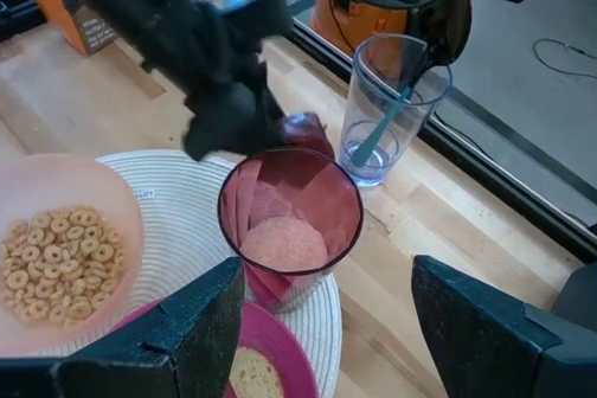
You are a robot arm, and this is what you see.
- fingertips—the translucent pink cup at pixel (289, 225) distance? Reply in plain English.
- approx 222 mm
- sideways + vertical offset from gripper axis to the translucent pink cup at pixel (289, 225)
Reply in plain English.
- Move the gripper 17 mm to the left and 70 mm down.
